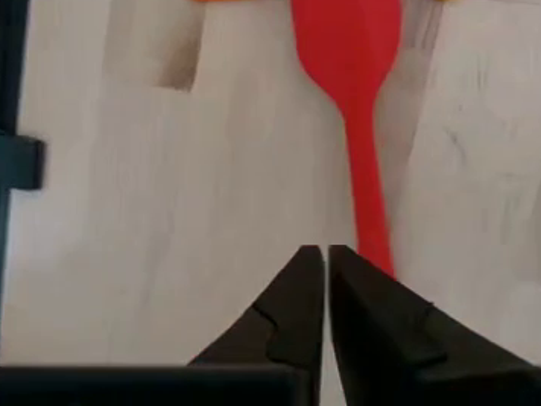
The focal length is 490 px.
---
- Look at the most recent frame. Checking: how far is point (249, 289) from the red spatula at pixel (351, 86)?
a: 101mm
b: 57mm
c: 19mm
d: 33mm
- a: 101mm
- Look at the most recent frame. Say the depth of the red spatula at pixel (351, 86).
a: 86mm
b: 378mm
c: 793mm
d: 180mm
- d: 180mm
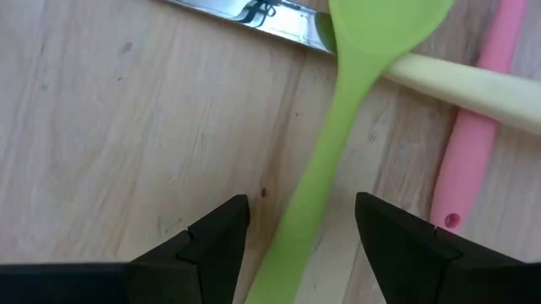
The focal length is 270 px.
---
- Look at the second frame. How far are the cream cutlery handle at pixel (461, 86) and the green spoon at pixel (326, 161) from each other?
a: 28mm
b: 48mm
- b: 48mm
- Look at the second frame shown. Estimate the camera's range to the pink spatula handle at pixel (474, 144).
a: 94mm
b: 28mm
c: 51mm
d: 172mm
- a: 94mm
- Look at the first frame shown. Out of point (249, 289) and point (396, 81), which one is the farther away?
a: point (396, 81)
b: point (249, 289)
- b: point (249, 289)
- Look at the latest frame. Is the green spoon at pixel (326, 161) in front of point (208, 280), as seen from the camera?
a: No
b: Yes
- a: No
